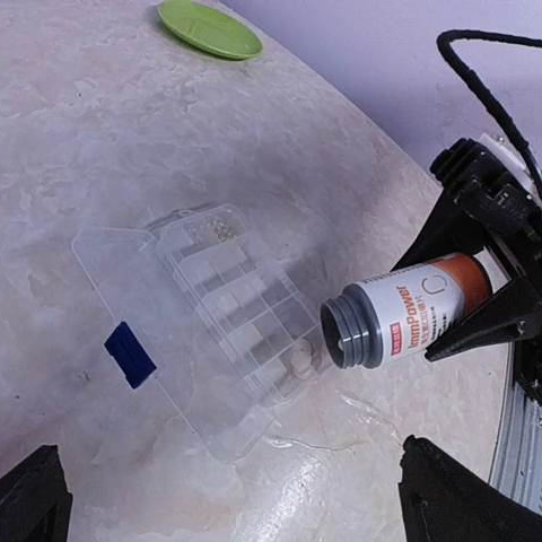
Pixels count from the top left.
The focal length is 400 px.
Suppose the bottle seen at (405, 313) and the pills seen at (213, 229) swapped spots. In the image, which side of the bottle seen at (405, 313) would the pills seen at (213, 229) then be on: left or right? -> right
Suppose the pills seen at (213, 229) is dragged straight away from the bottle seen at (405, 313). Which way does it move in the camera's view, right or left? -> left
If this photo were rotated 180 degrees, which would then sit nearer the bottom edge, the bottle seen at (405, 313) or the pills seen at (213, 229)? -> the pills
Which would a lidar pulse from the camera bounce back from sooner: the pills seen at (213, 229) or the bottle seen at (405, 313)? -> the bottle
